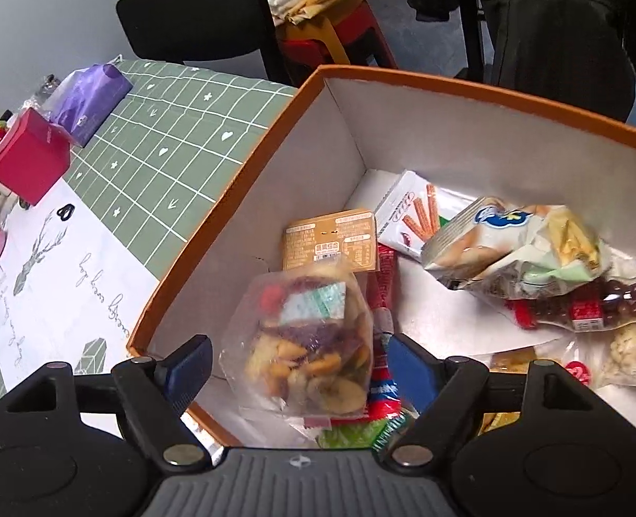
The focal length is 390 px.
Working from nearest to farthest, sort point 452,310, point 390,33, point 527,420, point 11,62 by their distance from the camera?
point 527,420
point 452,310
point 11,62
point 390,33

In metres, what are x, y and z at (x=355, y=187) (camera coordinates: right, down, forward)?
(0.031, -0.057, 0.313)

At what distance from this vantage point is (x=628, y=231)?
0.611 feet

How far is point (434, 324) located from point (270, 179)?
0.464 ft

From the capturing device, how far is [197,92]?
0.49 meters

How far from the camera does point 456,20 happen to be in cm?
140.2

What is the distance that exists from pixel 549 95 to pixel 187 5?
61.7 cm

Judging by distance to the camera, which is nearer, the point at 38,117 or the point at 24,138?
the point at 24,138

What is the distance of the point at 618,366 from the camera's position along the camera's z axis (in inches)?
6.68

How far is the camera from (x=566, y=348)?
19.7cm

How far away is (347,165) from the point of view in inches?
11.58

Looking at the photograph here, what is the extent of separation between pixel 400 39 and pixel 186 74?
1266 mm

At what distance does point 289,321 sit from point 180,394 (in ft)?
0.31

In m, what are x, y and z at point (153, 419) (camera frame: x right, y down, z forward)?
(-0.034, 0.033, 0.070)

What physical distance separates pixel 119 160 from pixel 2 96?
51.6 centimetres

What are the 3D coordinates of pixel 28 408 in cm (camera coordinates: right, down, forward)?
(-6.5, 3.5, 6.5)

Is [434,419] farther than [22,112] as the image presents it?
No

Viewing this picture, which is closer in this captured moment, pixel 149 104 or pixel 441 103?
pixel 441 103

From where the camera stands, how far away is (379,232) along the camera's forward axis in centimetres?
28.1

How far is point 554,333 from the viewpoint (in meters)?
0.21

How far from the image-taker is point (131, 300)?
1.194 ft

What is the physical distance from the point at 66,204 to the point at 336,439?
21.02 inches

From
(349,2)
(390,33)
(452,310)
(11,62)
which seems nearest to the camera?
(452,310)
